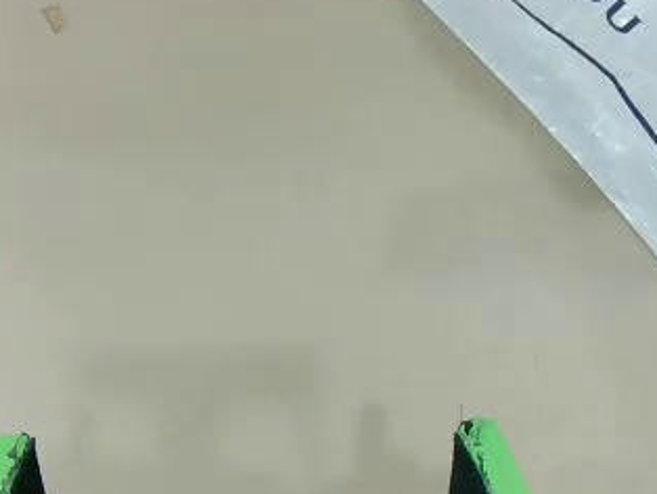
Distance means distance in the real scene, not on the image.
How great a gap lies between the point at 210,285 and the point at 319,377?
4.8 centimetres

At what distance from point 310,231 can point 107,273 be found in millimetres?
71

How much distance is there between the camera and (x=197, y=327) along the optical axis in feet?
0.82

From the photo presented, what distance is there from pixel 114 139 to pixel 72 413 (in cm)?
9.7

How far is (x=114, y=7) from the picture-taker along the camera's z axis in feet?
0.86

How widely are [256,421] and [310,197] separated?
3.03 inches

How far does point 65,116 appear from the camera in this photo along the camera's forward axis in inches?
10.13

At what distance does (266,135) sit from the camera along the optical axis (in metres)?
0.26

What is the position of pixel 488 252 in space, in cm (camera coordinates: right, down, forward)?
(5.4, 0.2, 25.0)

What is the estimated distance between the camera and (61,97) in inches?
10.16

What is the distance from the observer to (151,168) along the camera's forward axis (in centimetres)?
25.5

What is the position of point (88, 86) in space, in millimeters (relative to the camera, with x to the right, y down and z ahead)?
(-86, -58, 258)

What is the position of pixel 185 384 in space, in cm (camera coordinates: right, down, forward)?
(-4.8, 4.6, 24.7)

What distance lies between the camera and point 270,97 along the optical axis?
0.843 ft

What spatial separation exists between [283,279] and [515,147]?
9.1 cm

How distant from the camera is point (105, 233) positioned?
253 millimetres

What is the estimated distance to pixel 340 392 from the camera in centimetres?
24.6

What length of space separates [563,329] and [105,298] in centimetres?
15.7
